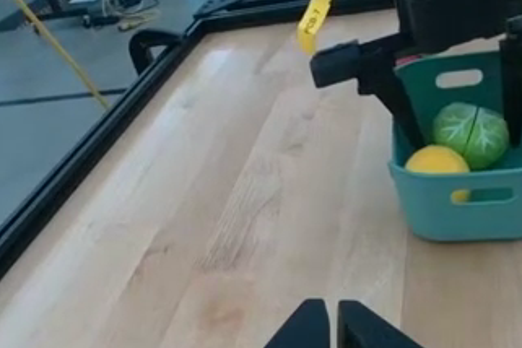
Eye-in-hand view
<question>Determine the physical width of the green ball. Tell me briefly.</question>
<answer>I'd put it at 5.2 cm.</answer>
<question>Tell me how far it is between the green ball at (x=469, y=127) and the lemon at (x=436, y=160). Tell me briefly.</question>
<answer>I get 4.0 cm.</answer>
